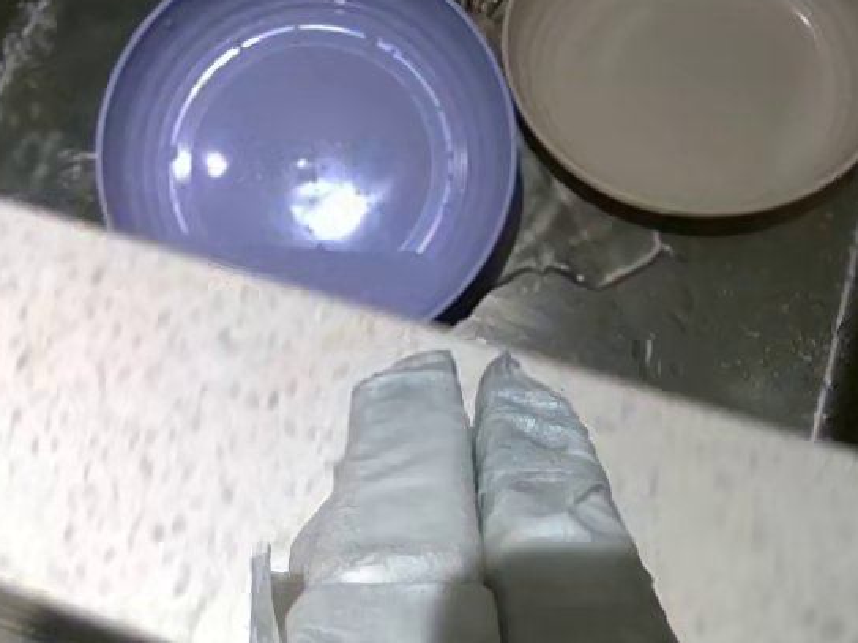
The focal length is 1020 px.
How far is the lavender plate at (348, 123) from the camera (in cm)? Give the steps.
Real size ≈ 19.1 cm
Edge pixels: (120, 58), (516, 171)
Size in the image = √((516 - 120)² + (171 - 58)²) = 412 px
Distance from the camera = focal length · real size / size in the image = 1020 · 19.1 / 412 = 47.3 cm
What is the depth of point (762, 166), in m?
0.509
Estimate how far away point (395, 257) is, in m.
0.475
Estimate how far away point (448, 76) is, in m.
0.478
